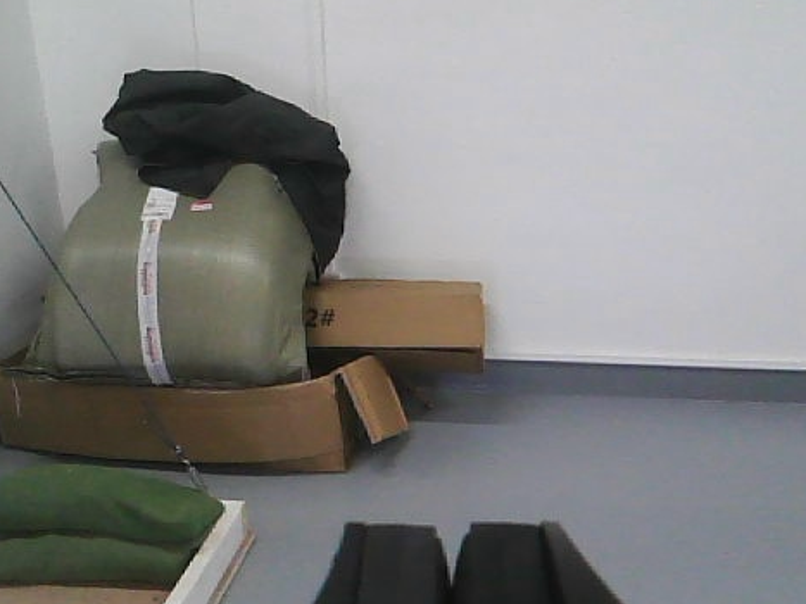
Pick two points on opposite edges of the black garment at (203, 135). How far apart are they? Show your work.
Actual span ~ 59.9 cm
Edges: (119, 93), (344, 206)
Apparent span = sqrt((344 - 119)**2 + (206 - 93)**2) = 252 px
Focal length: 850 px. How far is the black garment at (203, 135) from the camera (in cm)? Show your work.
Distance from the camera = focal length * actual span / apparent span = 850 * 59.9 / 252 = 202.0 cm
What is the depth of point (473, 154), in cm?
230.6
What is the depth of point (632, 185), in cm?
229.3
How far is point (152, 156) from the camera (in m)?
2.080
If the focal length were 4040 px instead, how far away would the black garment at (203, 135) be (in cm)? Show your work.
Distance from the camera = focal length * actual span / apparent span = 4040 * 59.9 / 252 = 960.3 cm
